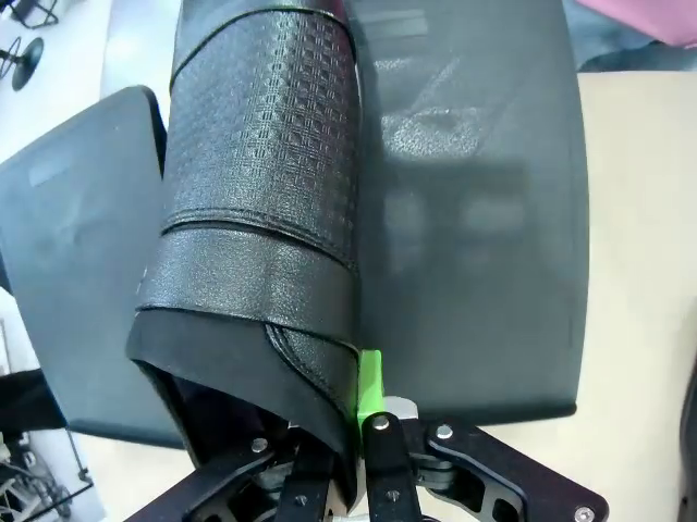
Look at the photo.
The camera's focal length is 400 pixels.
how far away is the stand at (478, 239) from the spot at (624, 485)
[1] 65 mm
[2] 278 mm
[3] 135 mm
[2]
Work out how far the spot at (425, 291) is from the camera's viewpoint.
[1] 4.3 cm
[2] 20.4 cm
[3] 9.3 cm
[2]
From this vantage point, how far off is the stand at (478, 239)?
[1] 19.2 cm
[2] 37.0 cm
[1]
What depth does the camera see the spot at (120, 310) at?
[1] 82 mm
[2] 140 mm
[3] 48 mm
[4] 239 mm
[4]
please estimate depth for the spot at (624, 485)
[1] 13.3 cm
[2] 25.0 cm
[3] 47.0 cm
[2]
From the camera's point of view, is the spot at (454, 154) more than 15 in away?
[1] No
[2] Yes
[1]
